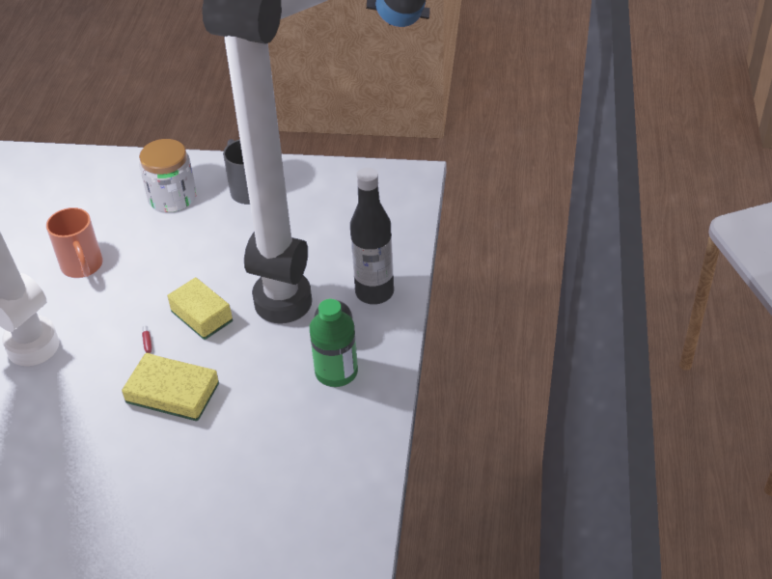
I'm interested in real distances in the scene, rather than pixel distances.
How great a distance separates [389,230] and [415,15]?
1.336ft

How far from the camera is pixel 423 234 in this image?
1810 mm

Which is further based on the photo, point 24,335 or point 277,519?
point 24,335

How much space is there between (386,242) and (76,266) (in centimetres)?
49.8

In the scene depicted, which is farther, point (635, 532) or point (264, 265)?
point (264, 265)

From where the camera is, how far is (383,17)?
1828 mm

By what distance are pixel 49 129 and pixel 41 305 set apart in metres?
2.00

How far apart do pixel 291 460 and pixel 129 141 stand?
6.951 ft

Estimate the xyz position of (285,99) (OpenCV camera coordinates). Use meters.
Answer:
(-0.298, -0.560, 3.322)

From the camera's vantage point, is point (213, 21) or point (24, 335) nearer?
point (213, 21)

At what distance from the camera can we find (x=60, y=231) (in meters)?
1.77

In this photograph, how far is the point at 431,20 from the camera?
307.1cm

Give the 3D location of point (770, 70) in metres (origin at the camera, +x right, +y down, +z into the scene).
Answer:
(1.102, -0.626, 3.226)

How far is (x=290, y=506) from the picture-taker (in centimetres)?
145.9

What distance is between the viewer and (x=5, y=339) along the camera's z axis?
1.64 meters

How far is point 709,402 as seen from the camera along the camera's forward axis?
2635mm

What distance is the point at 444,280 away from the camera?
9.672ft
